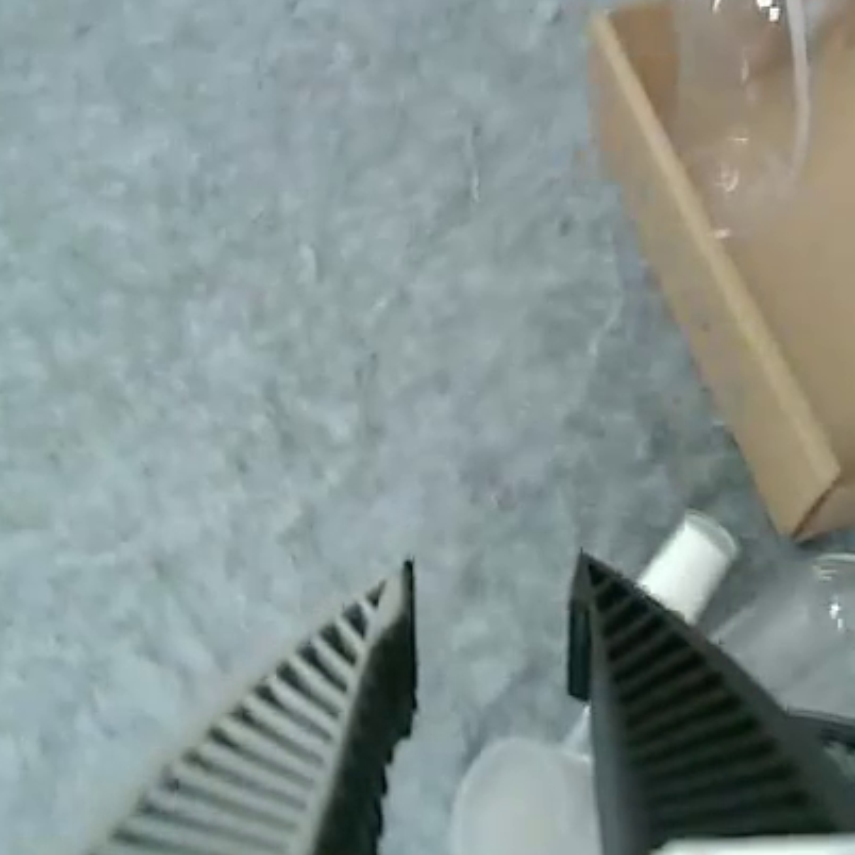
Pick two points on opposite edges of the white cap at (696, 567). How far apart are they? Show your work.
Real size ~ 1.8 cm
Edge pixels: (665, 544), (717, 583)
Size in pixels = sqrt((717 - 665)**2 + (583 - 544)**2) = 65 px
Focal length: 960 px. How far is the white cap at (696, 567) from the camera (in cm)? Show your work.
Distance from the camera = focal length * real size / size in pixels = 960 * 1.8 / 65 = 26.6 cm
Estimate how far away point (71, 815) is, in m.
0.27
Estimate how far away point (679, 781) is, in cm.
9.0
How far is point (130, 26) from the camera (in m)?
0.36
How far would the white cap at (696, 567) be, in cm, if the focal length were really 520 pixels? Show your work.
Distance from the camera = focal length * real size / size in pixels = 520 * 1.8 / 65 = 14.4 cm
